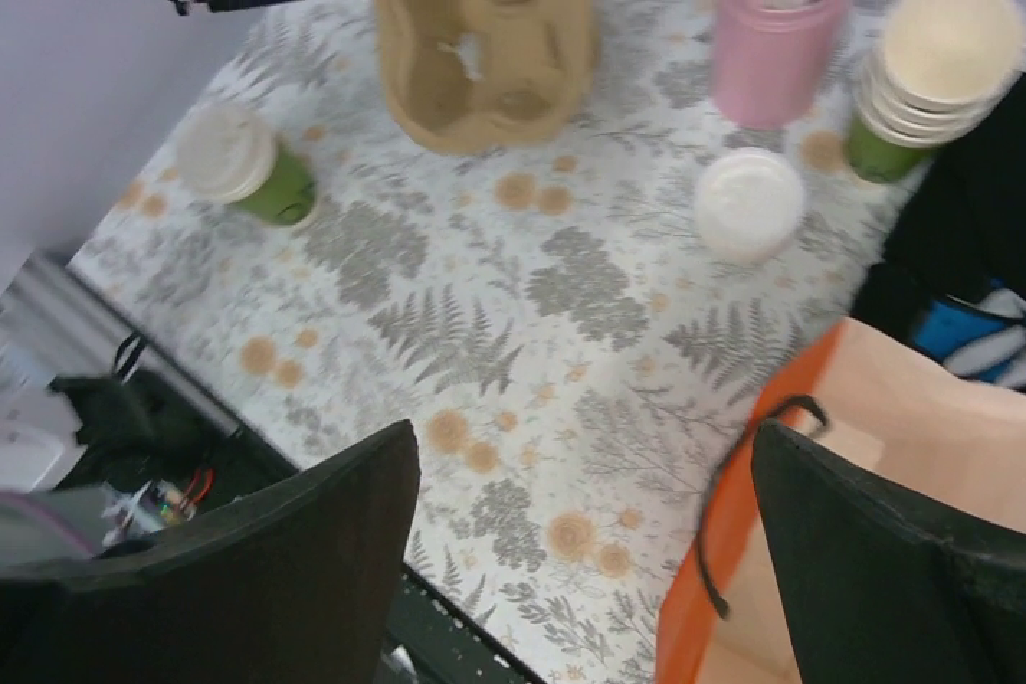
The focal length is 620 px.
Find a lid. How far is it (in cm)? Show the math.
Position in the image: (223, 147)
Edges: (191, 188), (260, 119)
Span in pixels = √((260 − 191)² + (188 − 119)²) = 98 px
Physical span ≈ 8.5 cm
Depth = focal length × physical span / span in pixels = 620 × 8.5 / 98 = 53.8 cm
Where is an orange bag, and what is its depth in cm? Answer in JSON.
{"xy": [973, 442], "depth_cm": 36.4}
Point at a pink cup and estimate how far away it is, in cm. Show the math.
Position in the image: (773, 43)
Edges: (713, 64), (828, 64)
Span in pixels = 828 − 713 = 115 px
Physical span ≈ 9.3 cm
Depth = focal length × physical span / span in pixels = 620 × 9.3 / 115 = 50.1 cm
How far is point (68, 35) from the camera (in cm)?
59.3
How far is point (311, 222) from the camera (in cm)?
63.5
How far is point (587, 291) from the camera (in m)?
0.577
